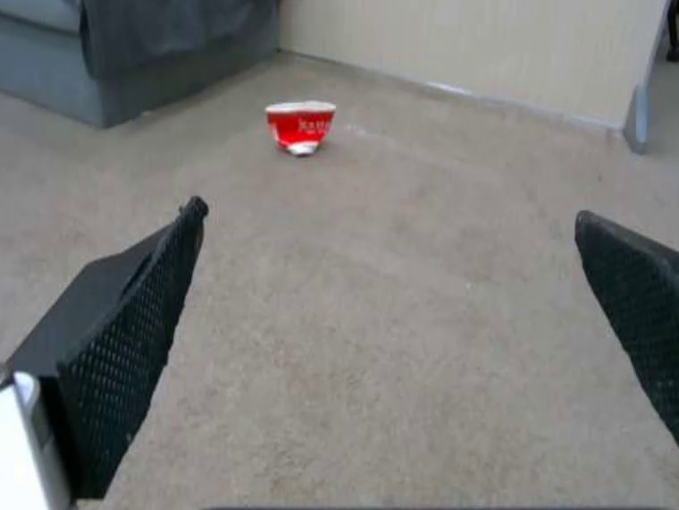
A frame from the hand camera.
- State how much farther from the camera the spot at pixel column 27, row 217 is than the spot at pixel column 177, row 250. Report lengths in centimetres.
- ~67.8 cm
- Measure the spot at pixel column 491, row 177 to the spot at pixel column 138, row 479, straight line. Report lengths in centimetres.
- ~81.7 cm
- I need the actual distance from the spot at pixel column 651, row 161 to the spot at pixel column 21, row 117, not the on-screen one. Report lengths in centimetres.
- ~160.9 cm
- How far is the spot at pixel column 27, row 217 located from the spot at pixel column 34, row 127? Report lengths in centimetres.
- ~36.7 cm
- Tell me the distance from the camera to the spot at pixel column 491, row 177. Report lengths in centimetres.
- ~97.5 cm
